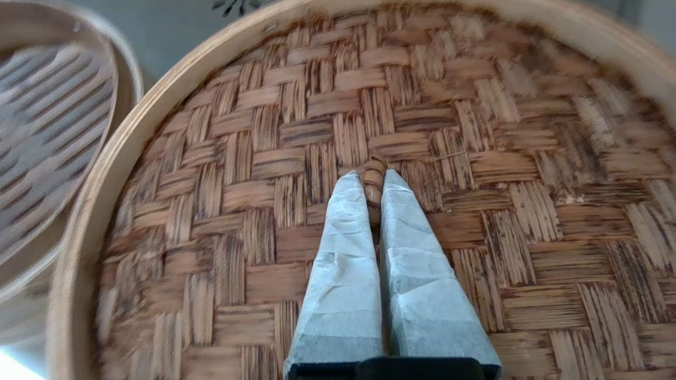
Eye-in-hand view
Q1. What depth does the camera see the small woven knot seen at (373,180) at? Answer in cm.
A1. Approximately 13.8 centimetres

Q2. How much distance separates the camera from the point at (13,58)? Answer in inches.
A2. Approximately 13.2 inches

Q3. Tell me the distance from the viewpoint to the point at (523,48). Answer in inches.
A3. Approximately 7.6 inches

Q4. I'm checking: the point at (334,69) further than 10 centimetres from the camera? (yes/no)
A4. Yes

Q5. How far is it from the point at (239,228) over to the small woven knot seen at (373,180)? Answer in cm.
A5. Approximately 6.8 centimetres

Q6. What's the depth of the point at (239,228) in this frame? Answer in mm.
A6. Approximately 163 millimetres

